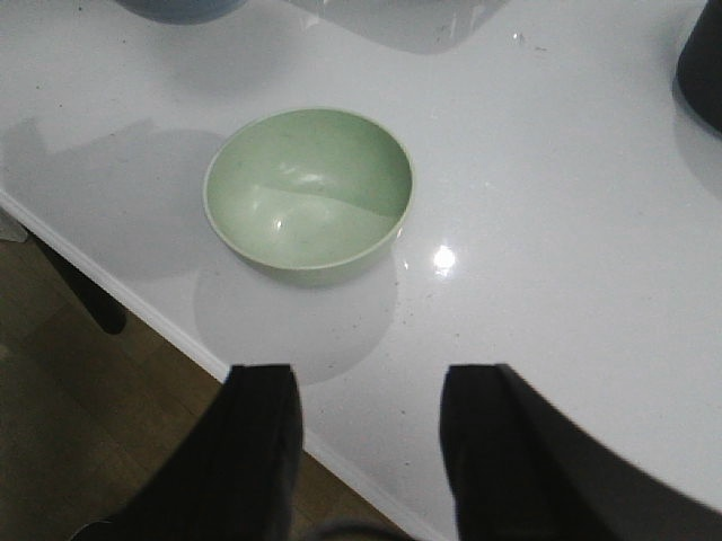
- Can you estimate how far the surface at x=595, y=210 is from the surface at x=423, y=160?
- 13.1 cm.
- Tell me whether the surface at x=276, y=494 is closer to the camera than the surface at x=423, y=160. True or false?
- True.
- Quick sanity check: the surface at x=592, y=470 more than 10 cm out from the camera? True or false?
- False.
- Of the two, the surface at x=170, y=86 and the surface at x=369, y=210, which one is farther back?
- The surface at x=170, y=86.
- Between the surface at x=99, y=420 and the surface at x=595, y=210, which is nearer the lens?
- The surface at x=595, y=210.
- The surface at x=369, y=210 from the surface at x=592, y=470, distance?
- 32.3 cm.
